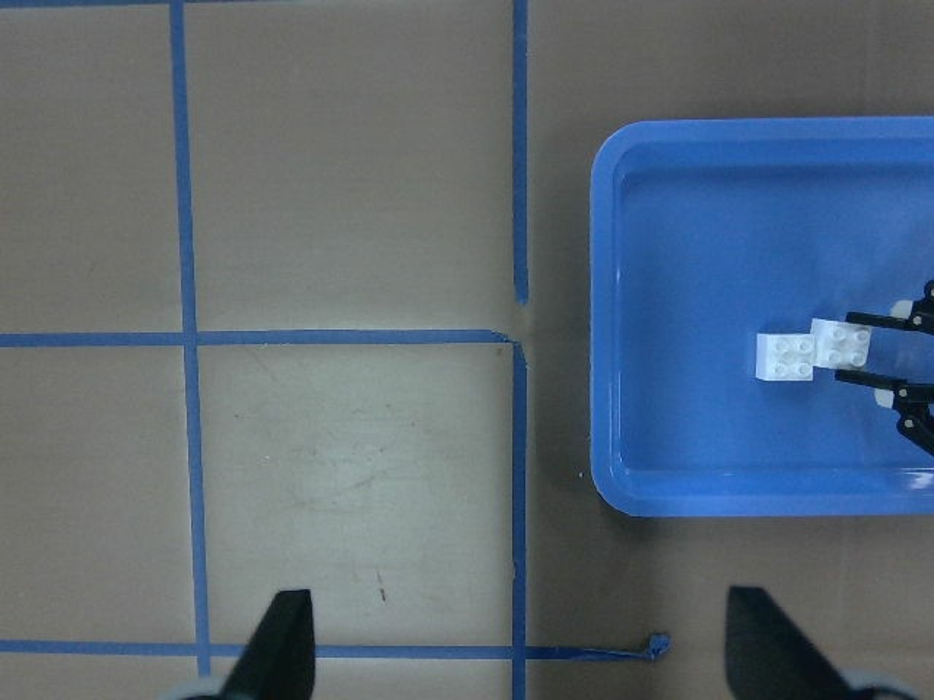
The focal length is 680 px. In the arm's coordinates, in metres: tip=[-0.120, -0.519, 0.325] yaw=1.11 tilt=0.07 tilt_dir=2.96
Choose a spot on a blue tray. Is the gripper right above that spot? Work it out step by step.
Blue tray: at (740, 229)
Where the gripper would land: (500, 408)
Offset right in the image: about 0.171 m
Offset up in the image: about 0.124 m
Image right, in the arm's axes = (cos(yaw), sin(yaw)) = (cos(1.11), sin(1.11)) = (0.445, 0.896)
Image up, in the arm's axes = (-sin(yaw), cos(yaw)) = (-0.896, 0.445)
Move = offset right * image right + offset up * image up = 0.171 * (0.445, 0.896) + 0.124 * (-0.896, 0.445) = (-0.035, 0.208) m
New position = tip + move = (-0.120, -0.519) + (-0.035, 0.208) = (-0.155, -0.311) m
Length of the move = sqrt((-0.035)^2 + 0.208^2) = 0.211 m
Lined up (within 0.02 m)? 0.211 >= 0.02, so no
